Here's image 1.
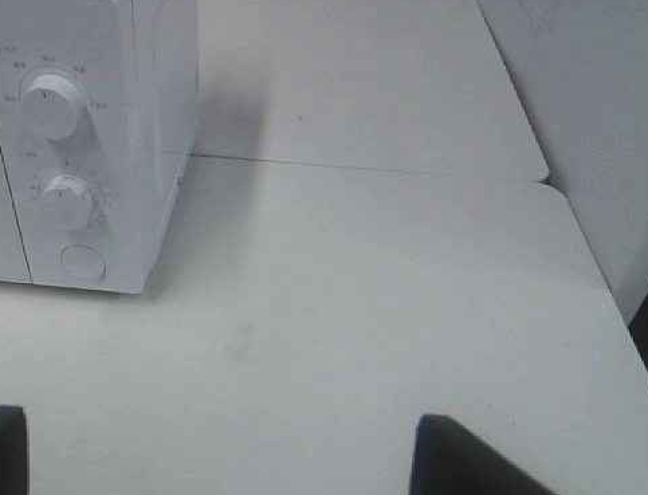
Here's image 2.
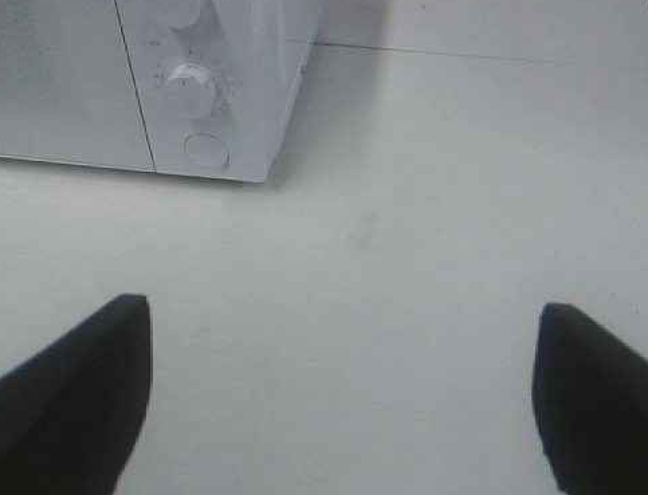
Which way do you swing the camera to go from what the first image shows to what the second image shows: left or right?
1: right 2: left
2
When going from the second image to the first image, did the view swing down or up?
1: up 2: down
1
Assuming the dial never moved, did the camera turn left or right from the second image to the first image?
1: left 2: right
2
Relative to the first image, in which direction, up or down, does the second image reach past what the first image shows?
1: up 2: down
2
